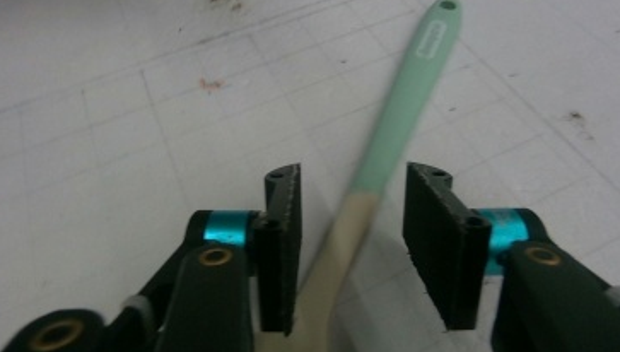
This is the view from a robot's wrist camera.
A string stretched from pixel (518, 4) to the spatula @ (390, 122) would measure 4 in.
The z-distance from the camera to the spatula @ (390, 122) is 5 in.
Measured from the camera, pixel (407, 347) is 4 in away.
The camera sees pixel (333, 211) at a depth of 5 in.
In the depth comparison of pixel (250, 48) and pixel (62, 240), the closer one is pixel (62, 240).
